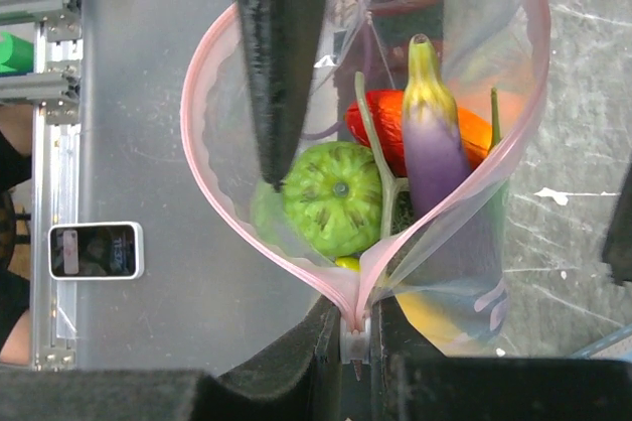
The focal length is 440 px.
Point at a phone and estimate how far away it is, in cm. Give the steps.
Position in the image: (94, 249)
Endpoints: (96, 223), (96, 279)
Size in the image = 279 − 223 = 56 px
Real size ≈ 7.7 cm
Depth = focal length × real size ÷ size in the image = 440 × 7.7 ÷ 56 = 60.5 cm
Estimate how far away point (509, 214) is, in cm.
47.0
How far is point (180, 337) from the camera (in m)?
0.570
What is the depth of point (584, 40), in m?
0.450
